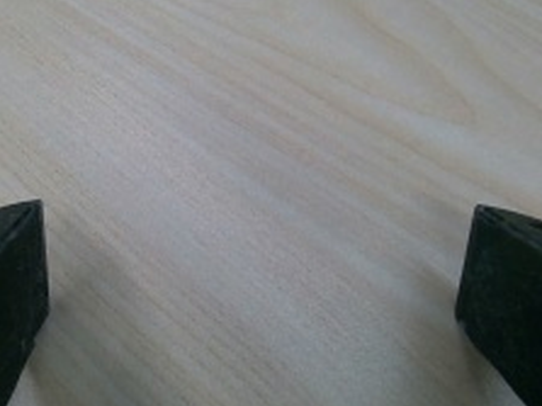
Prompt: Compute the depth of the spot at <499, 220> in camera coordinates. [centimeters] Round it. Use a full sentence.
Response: The spot at <499, 220> appears at a camera distance of 9 centimeters.

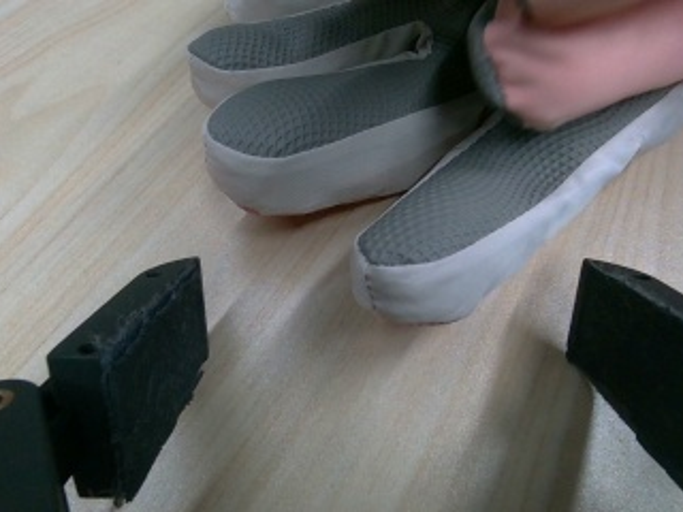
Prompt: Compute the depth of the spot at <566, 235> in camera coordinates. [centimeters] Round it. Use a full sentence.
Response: The spot at <566, 235> appears at a camera distance of 12 centimeters.

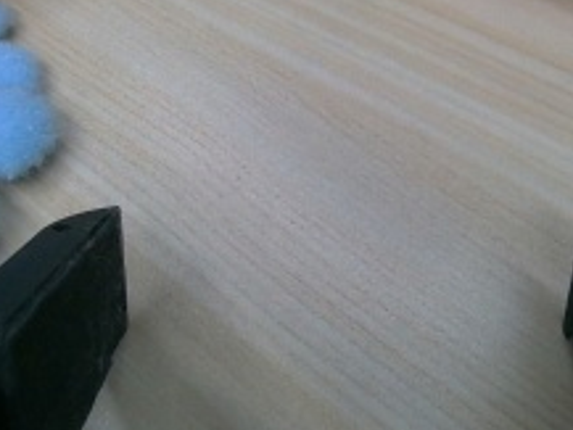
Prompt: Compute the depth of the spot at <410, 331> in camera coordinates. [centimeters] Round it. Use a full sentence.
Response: The spot at <410, 331> appears at a camera distance of 10 centimeters.

